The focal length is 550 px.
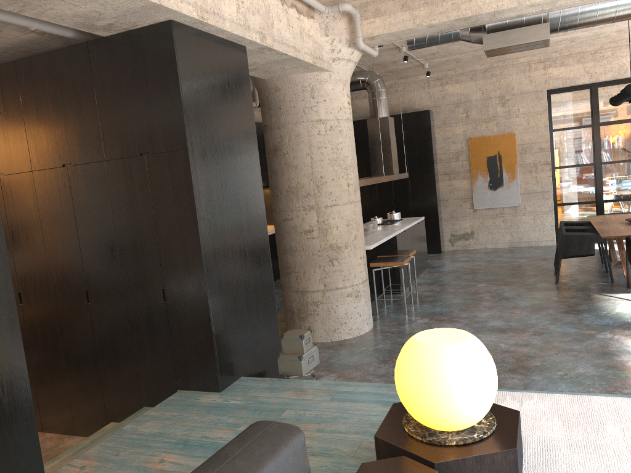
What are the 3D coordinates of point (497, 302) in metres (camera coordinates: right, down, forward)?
(2.41, 0.87, 7.22)

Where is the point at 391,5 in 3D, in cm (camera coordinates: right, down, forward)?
(80, -243, 573)

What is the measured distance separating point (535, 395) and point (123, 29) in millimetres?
3546

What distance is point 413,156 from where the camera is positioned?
11548 mm

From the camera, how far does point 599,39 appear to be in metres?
9.80

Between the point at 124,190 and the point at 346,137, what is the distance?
2984mm

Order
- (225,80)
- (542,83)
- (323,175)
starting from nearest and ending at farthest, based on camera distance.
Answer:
(225,80) → (323,175) → (542,83)

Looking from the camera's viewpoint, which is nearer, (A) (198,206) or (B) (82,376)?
(A) (198,206)

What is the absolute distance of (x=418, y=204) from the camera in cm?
1165

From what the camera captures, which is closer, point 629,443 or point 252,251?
point 629,443

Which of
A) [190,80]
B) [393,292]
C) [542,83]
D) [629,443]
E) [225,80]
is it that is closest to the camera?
[629,443]

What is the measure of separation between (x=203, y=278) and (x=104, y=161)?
1.14 metres

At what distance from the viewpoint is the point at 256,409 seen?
3511 mm

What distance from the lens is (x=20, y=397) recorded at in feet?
7.77

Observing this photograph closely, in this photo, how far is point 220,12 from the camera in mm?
3913

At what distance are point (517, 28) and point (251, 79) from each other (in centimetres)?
303

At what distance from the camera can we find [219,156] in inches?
159

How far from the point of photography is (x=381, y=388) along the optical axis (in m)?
3.63

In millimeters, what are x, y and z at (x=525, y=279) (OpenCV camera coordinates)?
(3195, 662, 8321)

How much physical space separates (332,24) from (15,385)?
4706 millimetres

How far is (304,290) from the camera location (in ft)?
20.6

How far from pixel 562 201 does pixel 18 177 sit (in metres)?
10.1

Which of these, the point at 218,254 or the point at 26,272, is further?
the point at 26,272
